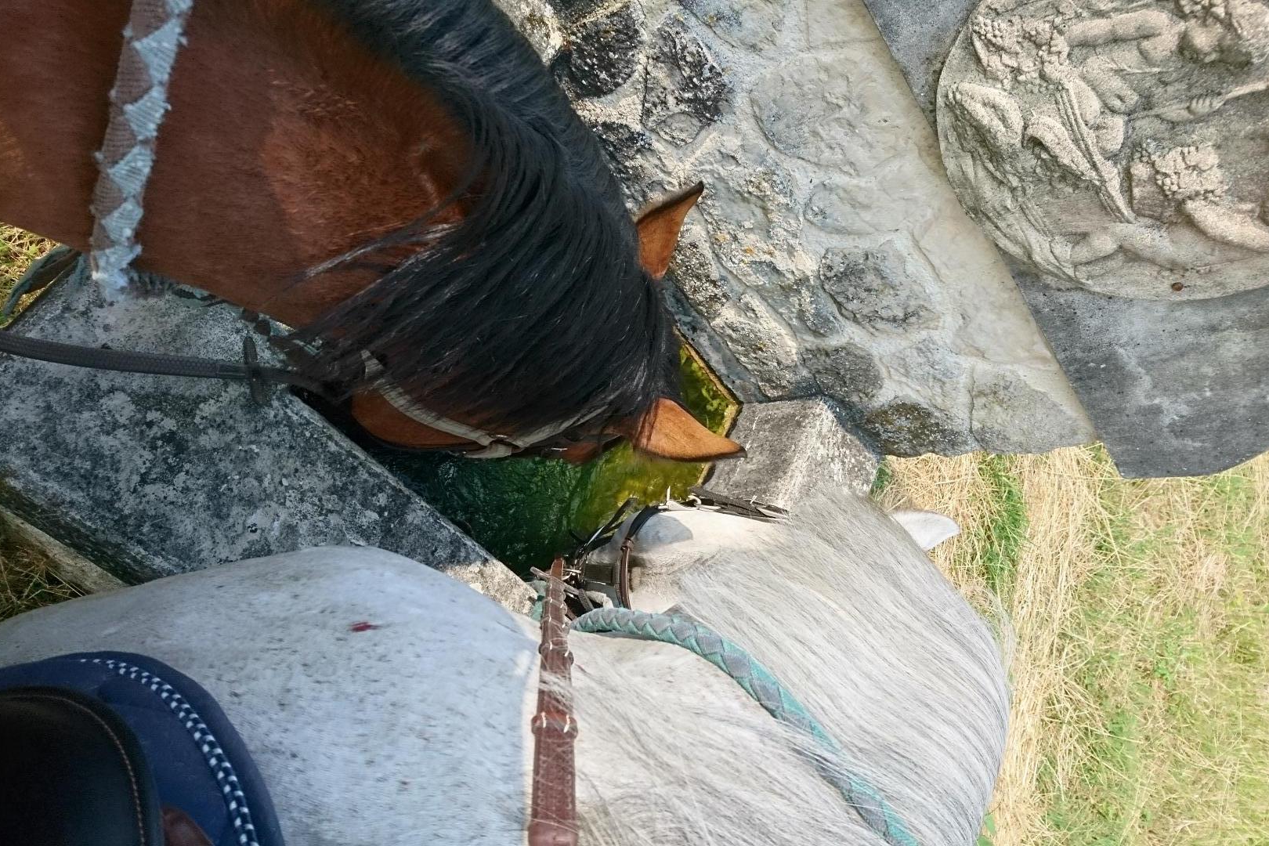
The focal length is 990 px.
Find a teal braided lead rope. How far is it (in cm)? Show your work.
Pixel: (762, 695)
Edge pixels: (596, 609), (916, 840)
Apparent size = sqrt((916 - 596)^2 + (840 - 609)^2) = 395 px
Physical size: about 50.0 cm
Distance from the camera = focal length * physical size / apparent size = 990 * 50.0 / 395 = 125.3 cm
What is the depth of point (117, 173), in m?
1.006
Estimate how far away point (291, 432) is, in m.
1.789
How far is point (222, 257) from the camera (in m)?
1.148
